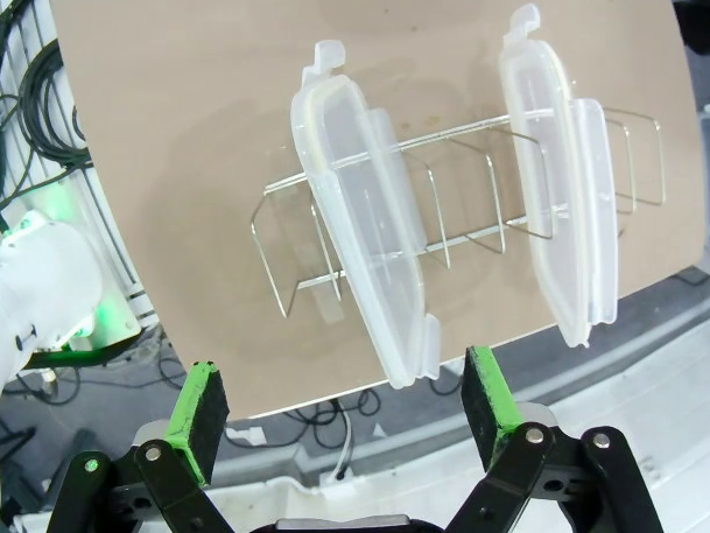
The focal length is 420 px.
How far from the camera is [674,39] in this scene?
30.4 centimetres

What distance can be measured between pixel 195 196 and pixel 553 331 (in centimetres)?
141.2

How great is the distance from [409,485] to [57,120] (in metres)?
1.446

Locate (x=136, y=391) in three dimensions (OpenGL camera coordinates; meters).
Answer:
(-0.803, -0.457, -1.377)

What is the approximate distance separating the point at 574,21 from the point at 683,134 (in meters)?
0.176

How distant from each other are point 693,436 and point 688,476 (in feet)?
0.572

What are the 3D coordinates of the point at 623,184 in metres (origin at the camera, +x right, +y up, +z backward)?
(0.262, 0.081, -0.352)

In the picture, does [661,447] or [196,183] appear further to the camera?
[661,447]

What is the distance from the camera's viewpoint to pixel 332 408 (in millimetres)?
1465

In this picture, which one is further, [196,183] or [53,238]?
[53,238]

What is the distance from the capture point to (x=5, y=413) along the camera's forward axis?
4.604 feet

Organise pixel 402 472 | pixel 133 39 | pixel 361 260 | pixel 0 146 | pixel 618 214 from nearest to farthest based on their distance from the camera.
pixel 361 260 < pixel 133 39 < pixel 618 214 < pixel 0 146 < pixel 402 472

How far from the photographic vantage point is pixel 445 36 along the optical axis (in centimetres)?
30.3

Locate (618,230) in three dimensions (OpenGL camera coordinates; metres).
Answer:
(0.263, 0.037, -0.367)

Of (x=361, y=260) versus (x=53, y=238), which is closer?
(x=361, y=260)

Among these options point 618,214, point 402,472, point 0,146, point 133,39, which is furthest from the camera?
point 402,472

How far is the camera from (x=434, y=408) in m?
1.498

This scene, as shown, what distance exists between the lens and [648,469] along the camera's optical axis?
100.5 centimetres

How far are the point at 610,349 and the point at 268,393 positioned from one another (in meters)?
1.566

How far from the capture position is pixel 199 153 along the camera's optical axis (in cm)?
31.9

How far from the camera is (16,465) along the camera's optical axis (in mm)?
1493

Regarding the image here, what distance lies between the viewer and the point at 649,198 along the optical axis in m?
0.358

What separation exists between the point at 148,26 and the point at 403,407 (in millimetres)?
1444
